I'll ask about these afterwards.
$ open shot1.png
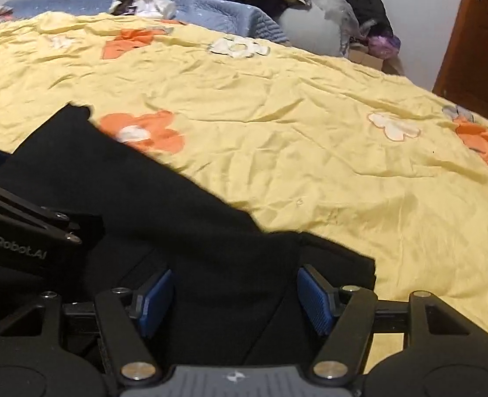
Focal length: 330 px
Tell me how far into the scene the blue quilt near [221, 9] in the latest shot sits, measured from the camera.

81.5 centimeters

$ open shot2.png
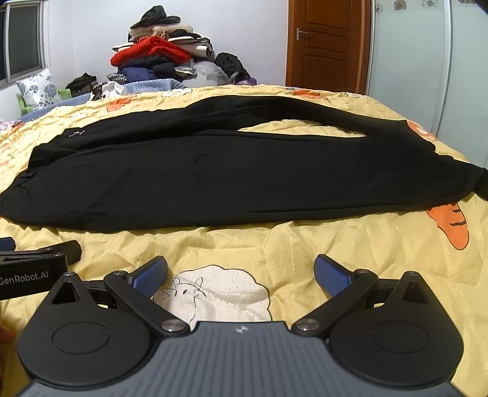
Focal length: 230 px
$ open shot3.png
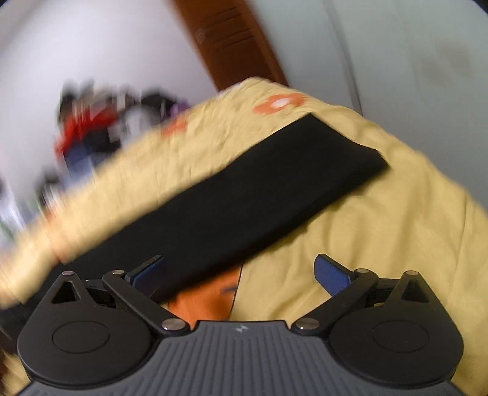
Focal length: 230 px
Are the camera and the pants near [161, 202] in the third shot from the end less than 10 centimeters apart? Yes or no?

no

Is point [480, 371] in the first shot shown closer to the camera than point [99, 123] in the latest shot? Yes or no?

yes

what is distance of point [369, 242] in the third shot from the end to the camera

21.1 centimeters

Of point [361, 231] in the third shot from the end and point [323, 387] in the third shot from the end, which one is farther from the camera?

point [361, 231] in the third shot from the end

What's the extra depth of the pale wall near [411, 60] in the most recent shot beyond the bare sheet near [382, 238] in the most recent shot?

20.3 centimeters

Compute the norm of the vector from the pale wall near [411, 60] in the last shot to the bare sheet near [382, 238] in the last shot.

50.3 centimeters

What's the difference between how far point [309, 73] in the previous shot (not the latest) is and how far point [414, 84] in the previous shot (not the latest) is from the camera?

146.0 centimeters

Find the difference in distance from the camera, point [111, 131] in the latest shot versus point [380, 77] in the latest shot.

121.8 centimeters

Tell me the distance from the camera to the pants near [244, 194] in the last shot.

22.2 centimeters

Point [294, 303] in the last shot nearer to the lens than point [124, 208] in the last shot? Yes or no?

yes

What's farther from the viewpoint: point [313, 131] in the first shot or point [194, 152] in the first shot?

point [313, 131] in the first shot

